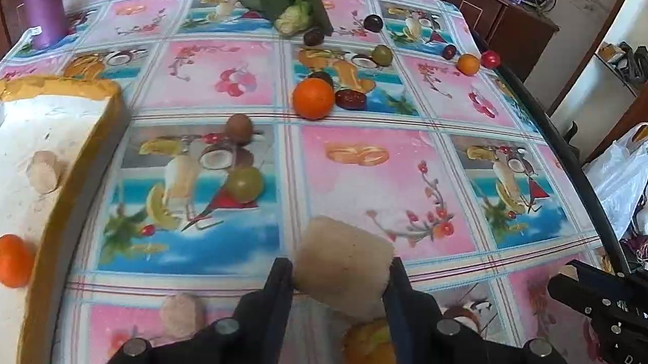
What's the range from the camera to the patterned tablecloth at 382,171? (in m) 0.249 meters
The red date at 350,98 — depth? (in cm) 27.7 centimeters
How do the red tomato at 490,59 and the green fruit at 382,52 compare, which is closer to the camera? the green fruit
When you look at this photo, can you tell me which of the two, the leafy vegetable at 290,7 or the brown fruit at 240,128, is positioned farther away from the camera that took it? the leafy vegetable
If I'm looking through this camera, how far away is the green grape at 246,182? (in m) 0.193 meters
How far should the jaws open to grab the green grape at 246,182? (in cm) 2.4 centimeters
